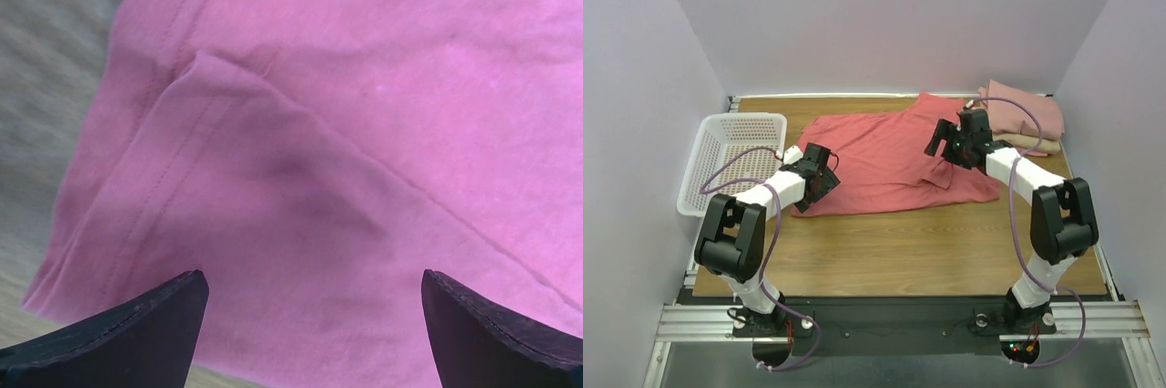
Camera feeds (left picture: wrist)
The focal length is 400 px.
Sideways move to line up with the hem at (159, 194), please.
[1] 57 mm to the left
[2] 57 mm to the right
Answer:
1
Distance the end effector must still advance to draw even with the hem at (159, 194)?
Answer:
23 mm.
